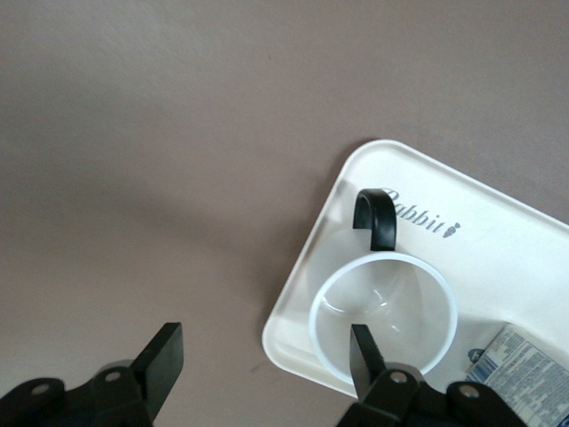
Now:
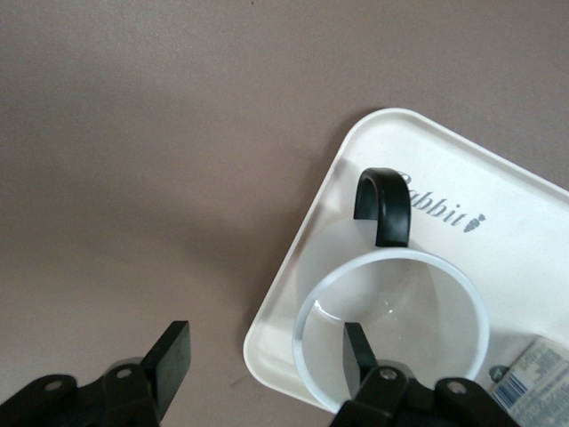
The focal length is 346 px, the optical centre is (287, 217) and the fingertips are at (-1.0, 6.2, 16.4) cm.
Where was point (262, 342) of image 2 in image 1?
[278, 332]
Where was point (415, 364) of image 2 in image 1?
[403, 345]
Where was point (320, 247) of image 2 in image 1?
[326, 252]
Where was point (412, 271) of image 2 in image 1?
[401, 270]
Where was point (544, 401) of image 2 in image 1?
[509, 374]
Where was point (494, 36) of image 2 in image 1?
[463, 81]
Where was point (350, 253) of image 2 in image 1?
[350, 256]
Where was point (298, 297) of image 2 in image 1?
[308, 294]
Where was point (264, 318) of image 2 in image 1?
[279, 311]
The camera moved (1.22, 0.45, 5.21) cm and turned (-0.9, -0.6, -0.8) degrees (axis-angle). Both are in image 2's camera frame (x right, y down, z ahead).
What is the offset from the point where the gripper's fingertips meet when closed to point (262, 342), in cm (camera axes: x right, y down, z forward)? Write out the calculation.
In image 1: (278, 332)
Lens distortion: small
With the camera's turn undone = (278, 332) rotated by (0.9, 0.6, 0.8) degrees = (280, 326)
Disparity in x = 280 - 262 = 18 px
Pixels from centre = 280 - 287 = -7 px
Depth = (focal length × move right - pixels from centre × move ahead) / disparity = (346 × 1.22 - (-7) × 5.21) / 18 = (422.12 - (-36.47)) / 18 = 458.59 / 18 = 25.5 cm
Right of the camera = (x - centre x) × depth / focal length = (262 - 287) × 25.5 / 346 = -1.8 cm
Down from the camera = (y - centre y) × depth / focal length = (342 - 217) × 25.5 / 346 = 9.2 cm
From the fingertips = (right, down, depth) - fingertips = (-1.8, 9.2, 25.5) - (-1.0, 6.2, 16.4) = (-0.8, 3.0, 9.1) cm
Would closing now pinch that exact spot? no
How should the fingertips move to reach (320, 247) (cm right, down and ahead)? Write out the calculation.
In image 1: (326, 252)
Lens distortion: small
With the camera's turn undone = (326, 252) rotated by (0.9, 0.6, 0.8) degrees = (329, 247)
Disparity in x = 329 - 320 = 9 px, too small to triangulate
Depth ≈ 21.2 cm
Right of the camera = (x - centre x) × depth / focal length = (320 - 287) × 21.2 / 346 = 2.0 cm
Down from the camera = (y - centre y) × depth / focal length = (247 - 217) × 21.2 / 346 = 1.8 cm
From the fingertips = (right, down, depth) - fingertips = (2.0, 1.8, 21.2) - (-1.0, 6.2, 16.4) = (3.0, -4.4, 4.8) cm
Would closing now pinch that exact spot? no
